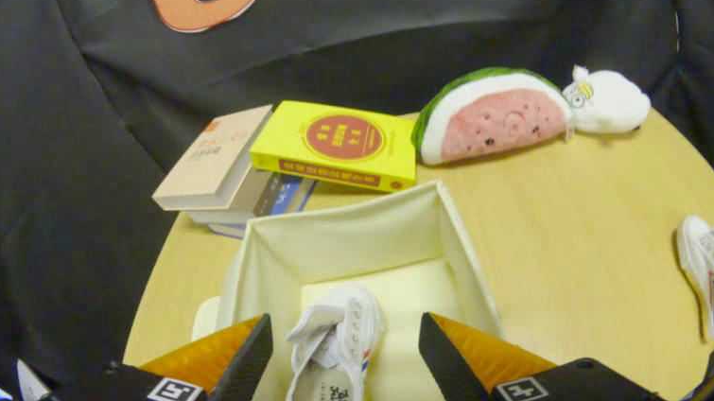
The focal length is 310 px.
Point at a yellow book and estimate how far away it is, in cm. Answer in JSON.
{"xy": [321, 141], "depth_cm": 47.4}
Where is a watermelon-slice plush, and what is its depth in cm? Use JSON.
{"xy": [501, 110], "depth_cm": 41.7}
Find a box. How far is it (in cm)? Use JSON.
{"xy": [388, 242], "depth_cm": 30.3}
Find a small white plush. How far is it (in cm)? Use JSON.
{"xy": [602, 108], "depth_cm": 39.4}
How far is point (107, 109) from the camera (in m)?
0.62
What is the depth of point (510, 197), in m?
0.41
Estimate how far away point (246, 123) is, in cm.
54.7
